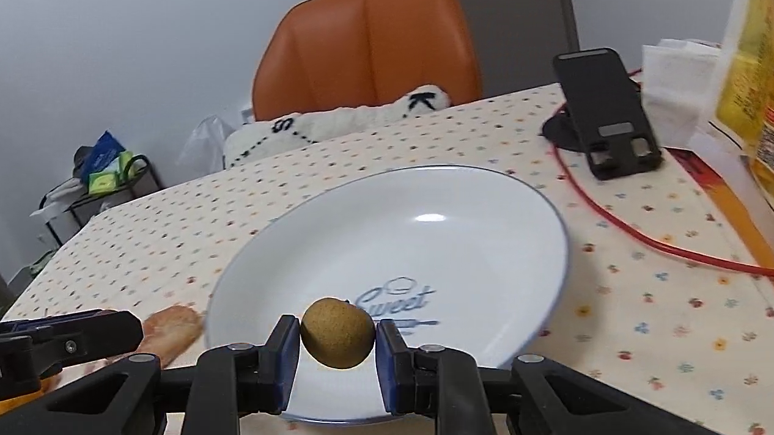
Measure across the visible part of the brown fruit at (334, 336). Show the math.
Real size ≈ 2.0 cm
Opposite edges: (322, 363), (350, 304)
Apparent size = sqrt((350 - 322)^2 + (363 - 304)^2) = 65 px
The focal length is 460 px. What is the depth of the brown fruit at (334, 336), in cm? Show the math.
Depth = focal length * real size / apparent size = 460 * 2.0 / 65 = 14.2 cm
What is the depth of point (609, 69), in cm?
32.0
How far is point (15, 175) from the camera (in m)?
2.058
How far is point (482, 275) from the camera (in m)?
0.255
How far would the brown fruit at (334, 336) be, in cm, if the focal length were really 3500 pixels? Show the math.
Depth = focal length * real size / apparent size = 3500 * 2.0 / 65 = 107.7 cm
